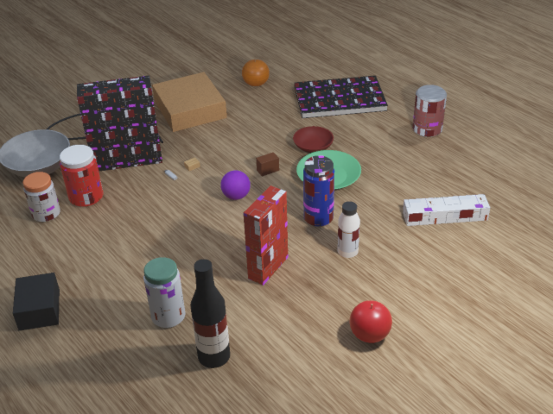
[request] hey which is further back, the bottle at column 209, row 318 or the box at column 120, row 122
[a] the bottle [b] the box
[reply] [b] the box
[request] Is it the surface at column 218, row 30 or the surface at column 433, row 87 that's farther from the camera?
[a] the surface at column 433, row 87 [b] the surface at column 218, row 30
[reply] [b] the surface at column 218, row 30
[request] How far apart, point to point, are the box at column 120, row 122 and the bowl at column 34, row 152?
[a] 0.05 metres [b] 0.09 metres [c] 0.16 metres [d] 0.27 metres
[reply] [d] 0.27 metres
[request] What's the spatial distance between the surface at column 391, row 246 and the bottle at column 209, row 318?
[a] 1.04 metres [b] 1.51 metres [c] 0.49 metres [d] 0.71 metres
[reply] [c] 0.49 metres
